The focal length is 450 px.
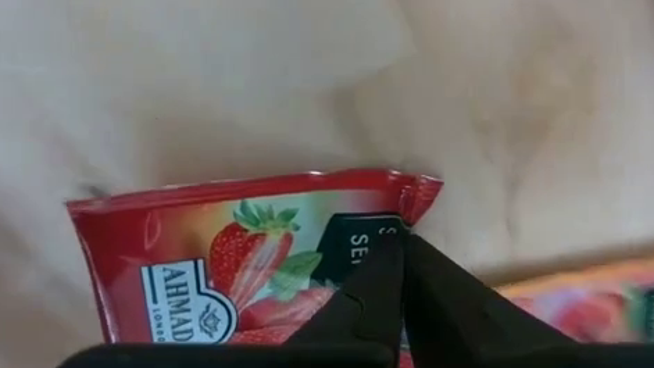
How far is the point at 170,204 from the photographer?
0.087 meters

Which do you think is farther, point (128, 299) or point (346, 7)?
point (128, 299)

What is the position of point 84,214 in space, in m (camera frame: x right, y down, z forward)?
(-0.043, 0.005, 0.084)

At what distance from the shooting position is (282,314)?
0.100m

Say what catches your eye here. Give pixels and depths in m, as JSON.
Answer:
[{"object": "red strawberry sachet", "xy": [231, 265], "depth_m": 0.093}]

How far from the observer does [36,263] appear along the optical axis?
91 millimetres

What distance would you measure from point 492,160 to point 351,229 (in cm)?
3.1

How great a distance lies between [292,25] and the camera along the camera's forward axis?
69 mm

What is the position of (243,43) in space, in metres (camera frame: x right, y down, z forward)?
(-0.013, -0.021, 0.070)

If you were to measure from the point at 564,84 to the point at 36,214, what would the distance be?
0.321 feet

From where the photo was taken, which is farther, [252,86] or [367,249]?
[367,249]

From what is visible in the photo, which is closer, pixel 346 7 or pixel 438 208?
pixel 346 7

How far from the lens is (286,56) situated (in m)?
0.071

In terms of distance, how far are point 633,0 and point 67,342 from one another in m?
0.129

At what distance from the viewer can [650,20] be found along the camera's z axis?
7.1cm

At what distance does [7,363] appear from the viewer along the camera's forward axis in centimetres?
10.5

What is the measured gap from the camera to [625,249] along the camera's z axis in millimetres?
98

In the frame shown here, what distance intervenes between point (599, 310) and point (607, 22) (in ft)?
0.225
